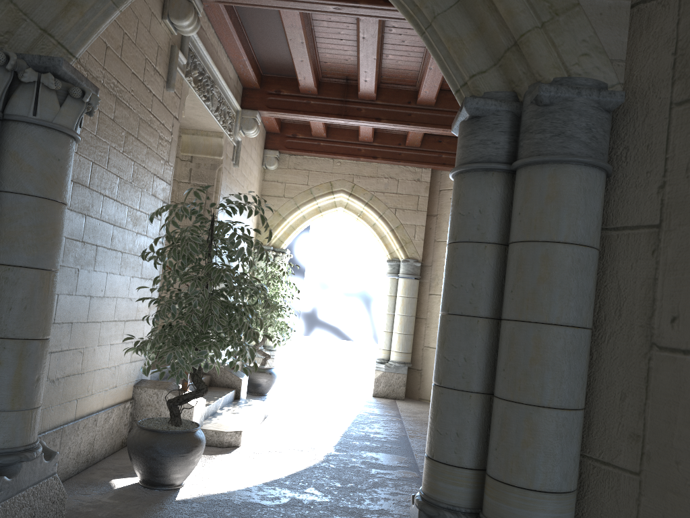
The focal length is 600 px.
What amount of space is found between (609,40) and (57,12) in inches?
68.3

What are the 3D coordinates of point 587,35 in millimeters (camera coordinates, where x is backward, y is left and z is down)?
(-1739, -706, -732)

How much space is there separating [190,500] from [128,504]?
0.30 meters

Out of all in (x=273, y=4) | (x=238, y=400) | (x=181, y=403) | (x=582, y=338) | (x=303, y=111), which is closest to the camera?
(x=582, y=338)

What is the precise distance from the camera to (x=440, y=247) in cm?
761

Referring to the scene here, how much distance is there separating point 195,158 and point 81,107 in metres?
3.64

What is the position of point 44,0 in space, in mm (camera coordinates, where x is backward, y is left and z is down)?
(-1941, 976, -931)

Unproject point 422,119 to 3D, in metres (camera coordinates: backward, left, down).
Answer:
(-5.97, -0.77, -1.67)

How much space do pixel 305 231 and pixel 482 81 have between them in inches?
301

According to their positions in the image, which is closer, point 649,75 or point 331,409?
point 649,75

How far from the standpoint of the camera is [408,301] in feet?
24.5

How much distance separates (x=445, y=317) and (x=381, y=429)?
365 centimetres

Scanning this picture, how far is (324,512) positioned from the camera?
3039 millimetres

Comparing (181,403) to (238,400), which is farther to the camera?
(238,400)

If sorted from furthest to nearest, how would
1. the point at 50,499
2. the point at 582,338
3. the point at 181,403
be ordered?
the point at 181,403
the point at 50,499
the point at 582,338

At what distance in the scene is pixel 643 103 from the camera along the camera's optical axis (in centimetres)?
174

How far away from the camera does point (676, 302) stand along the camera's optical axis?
158 centimetres

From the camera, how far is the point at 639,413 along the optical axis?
164 centimetres

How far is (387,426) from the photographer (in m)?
5.57

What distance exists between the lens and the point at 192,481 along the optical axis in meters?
3.30

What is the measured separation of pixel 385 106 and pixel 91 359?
12.9ft

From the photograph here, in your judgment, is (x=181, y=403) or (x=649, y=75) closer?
(x=649, y=75)

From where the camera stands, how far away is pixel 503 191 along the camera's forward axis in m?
1.86
